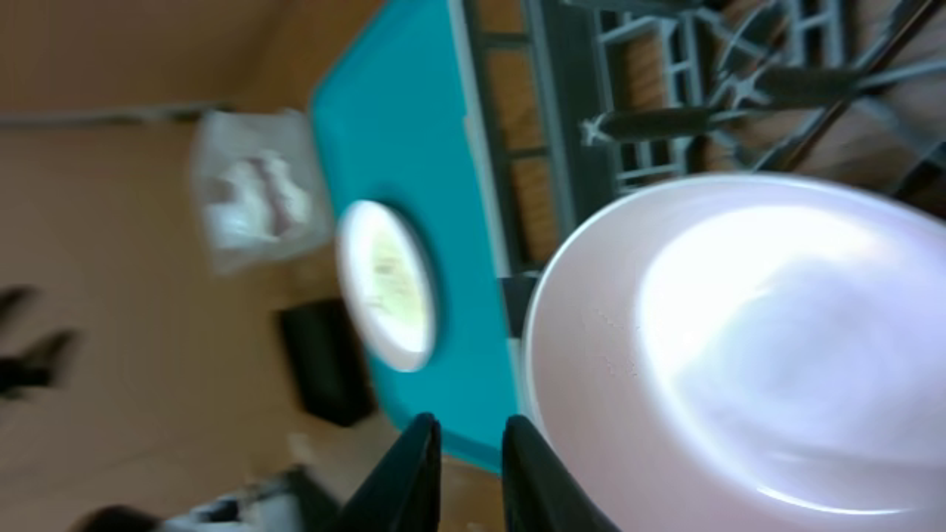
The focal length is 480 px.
How far does the TCP still need to travel forward to reach the level of the plate at (x=382, y=265)? Tell me briefly.
=> Close to 404 mm.
left or right of the gripper, the plate at (x=382, y=265)? Answer in a sentence.
=> For the plate at (x=382, y=265), it's left.
